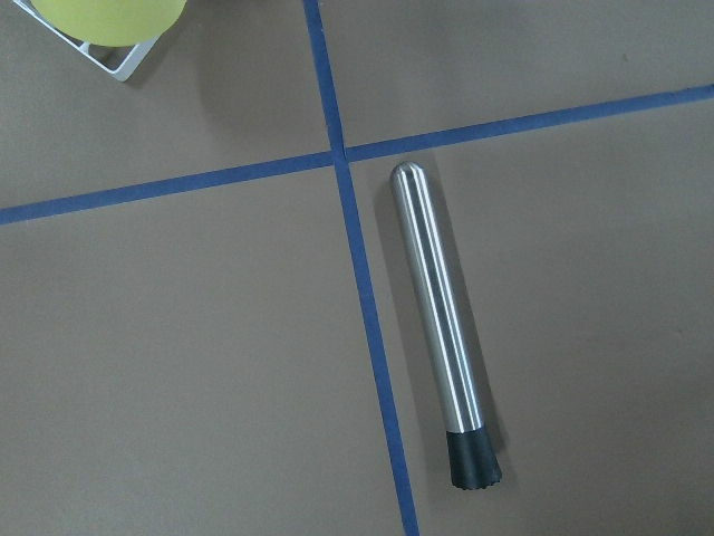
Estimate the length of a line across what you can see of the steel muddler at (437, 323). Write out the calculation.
Actual span ≈ 21.0 cm
Edge pixels: (398, 165), (479, 488)
Apparent span = √((479 - 398)² + (488 - 165)²) = 333 px
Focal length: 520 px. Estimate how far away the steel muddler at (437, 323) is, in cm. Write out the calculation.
Depth = focal length × actual span / apparent span = 520 × 21.0 / 333 = 32.8 cm
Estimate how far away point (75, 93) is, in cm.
33.3
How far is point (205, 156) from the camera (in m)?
0.338
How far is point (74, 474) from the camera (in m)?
0.332
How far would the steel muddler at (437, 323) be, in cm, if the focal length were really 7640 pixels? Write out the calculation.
Depth = focal length × actual span / apparent span = 7640 × 21.0 / 333 = 481.8 cm
